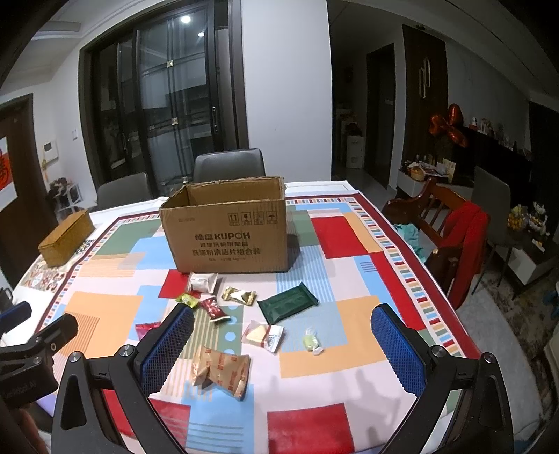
| point x=326, y=197 vs point x=360, y=157 nearer | point x=326, y=197 |
| point x=398, y=214 vs point x=394, y=170 nearer | point x=398, y=214 |
| point x=235, y=361 vs point x=313, y=316 nearer | point x=235, y=361 |
| distance point x=235, y=361 to point x=394, y=170 (millimeters) | 2878 |
